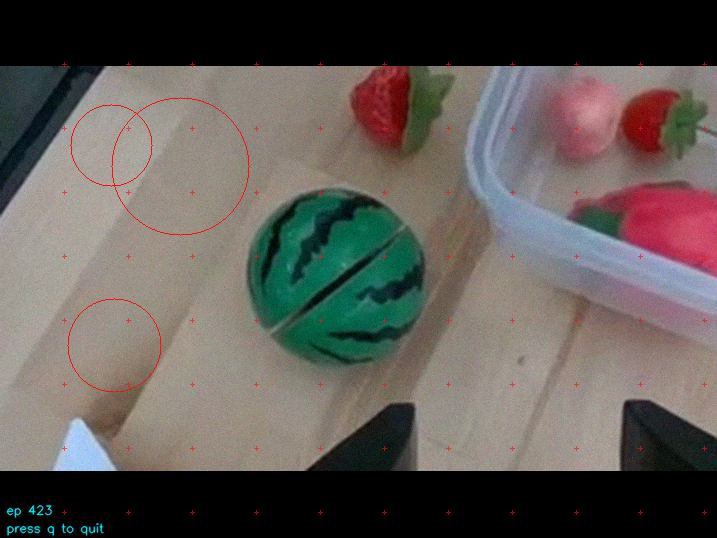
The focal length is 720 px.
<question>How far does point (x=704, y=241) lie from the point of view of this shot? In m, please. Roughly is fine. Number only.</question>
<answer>0.23</answer>
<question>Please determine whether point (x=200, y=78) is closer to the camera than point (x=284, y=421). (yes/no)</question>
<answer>No.</answer>
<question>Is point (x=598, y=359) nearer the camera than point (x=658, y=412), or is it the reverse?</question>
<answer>point (x=658, y=412)</answer>
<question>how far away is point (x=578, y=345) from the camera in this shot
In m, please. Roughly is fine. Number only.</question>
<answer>0.27</answer>
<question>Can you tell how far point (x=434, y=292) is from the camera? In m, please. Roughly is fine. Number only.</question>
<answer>0.28</answer>
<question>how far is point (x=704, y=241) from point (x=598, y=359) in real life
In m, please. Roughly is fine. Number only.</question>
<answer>0.06</answer>
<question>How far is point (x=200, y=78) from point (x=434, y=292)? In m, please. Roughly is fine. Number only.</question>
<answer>0.14</answer>
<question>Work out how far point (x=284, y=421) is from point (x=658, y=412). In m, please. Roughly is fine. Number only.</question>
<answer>0.19</answer>
